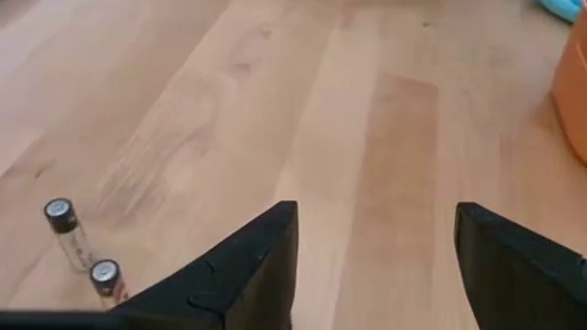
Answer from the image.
I want the one farther from the camera, pixel [500, 119] or pixel [347, 280]. Answer: Pixel [500, 119].
Please tell me the depth of pixel [536, 283] as seen from the camera. Answer: 6.9 centimetres.
i need the depth for pixel [333, 181] Answer: 27.2 centimetres.
Who is nearer to the camera, pixel [427, 273] or pixel [50, 138]? Answer: Pixel [427, 273].
how far between pixel [10, 11] and pixel [50, 138] Answer: 14.8 centimetres.
